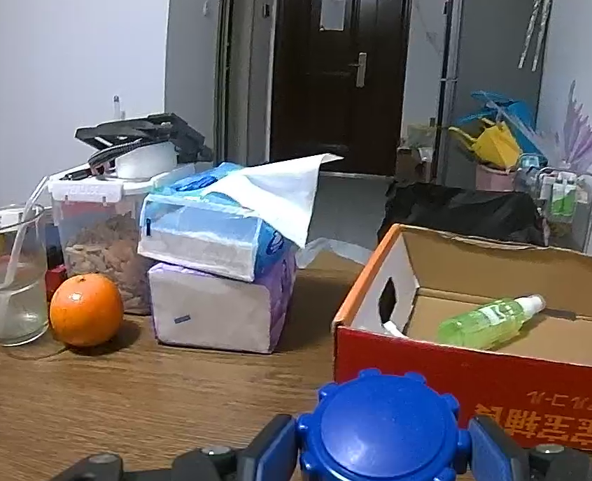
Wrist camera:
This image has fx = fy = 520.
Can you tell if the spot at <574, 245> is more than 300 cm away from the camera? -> No.
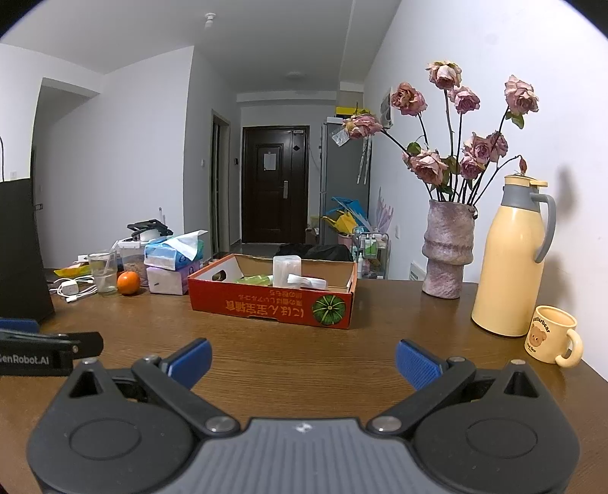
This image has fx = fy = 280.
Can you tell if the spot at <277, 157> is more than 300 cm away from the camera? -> Yes.
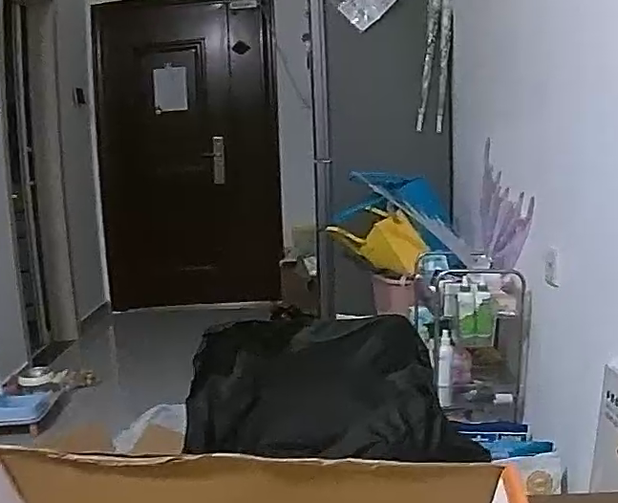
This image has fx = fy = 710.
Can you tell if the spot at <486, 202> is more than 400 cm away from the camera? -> No.
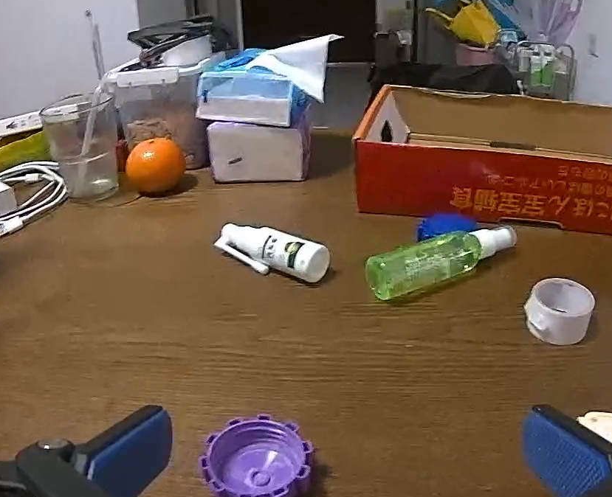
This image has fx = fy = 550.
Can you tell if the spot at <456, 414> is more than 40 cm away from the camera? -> No.
